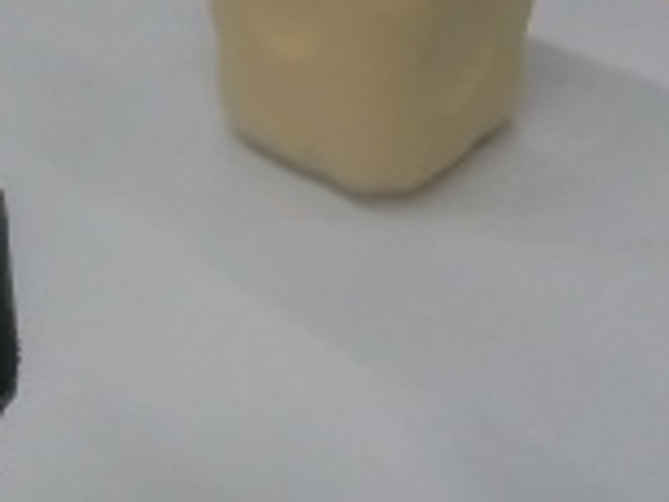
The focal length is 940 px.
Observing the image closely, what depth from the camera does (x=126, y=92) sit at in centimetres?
34.4

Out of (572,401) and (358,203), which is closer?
(572,401)

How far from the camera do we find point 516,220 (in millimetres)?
287

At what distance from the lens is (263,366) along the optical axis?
24.4 cm

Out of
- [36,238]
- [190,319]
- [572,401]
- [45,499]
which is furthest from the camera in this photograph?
[36,238]

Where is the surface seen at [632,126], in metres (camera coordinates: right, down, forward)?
(0.103, -0.044, 0.326)

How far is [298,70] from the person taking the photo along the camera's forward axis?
27.1 centimetres

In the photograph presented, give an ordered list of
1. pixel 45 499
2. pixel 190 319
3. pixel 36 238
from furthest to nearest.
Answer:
pixel 36 238
pixel 190 319
pixel 45 499

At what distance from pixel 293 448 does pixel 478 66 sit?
12.7cm

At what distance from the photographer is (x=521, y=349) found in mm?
248

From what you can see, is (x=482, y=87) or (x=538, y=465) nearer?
(x=538, y=465)

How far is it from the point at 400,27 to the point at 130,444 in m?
0.126

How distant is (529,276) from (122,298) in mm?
116

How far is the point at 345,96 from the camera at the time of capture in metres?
0.265

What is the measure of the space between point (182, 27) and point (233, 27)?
10.8 cm

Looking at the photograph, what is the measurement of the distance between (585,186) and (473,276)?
59 mm

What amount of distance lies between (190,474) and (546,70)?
0.701 ft

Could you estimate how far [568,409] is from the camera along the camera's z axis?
0.765ft

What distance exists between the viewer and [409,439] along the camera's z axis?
22.6 centimetres

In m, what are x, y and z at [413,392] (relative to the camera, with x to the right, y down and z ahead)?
(0.020, 0.035, 0.237)

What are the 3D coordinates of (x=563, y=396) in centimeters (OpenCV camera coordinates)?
(5.7, 3.6, 23.6)

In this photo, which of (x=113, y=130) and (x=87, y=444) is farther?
(x=113, y=130)

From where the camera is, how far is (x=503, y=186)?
0.301 meters
